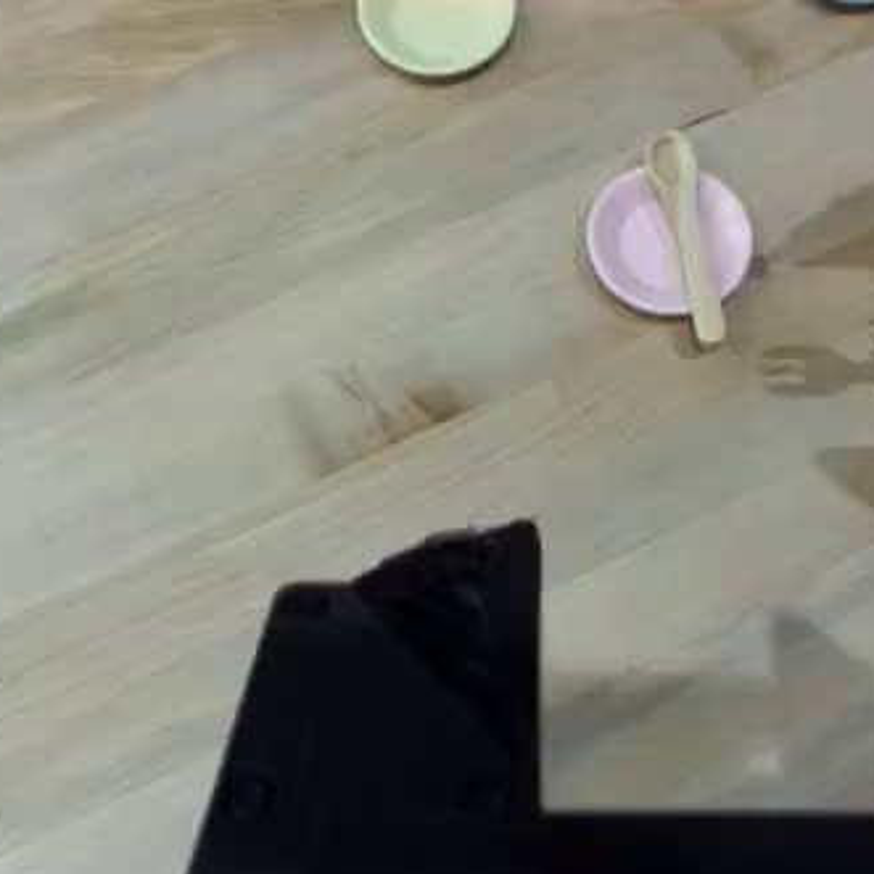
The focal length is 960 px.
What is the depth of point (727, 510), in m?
0.44
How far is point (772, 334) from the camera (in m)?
0.46
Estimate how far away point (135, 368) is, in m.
0.45
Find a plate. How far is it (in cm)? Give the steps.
Pixel: (437, 38)
Edges: (365, 39), (508, 39)
Size in the image = 508 - 365 = 143 px
Real size ≈ 7.2 cm
Depth = focal length · real size / size in the image = 960 · 7.2 / 143 = 48.3 cm
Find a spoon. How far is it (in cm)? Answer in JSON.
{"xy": [672, 159], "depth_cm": 46.4}
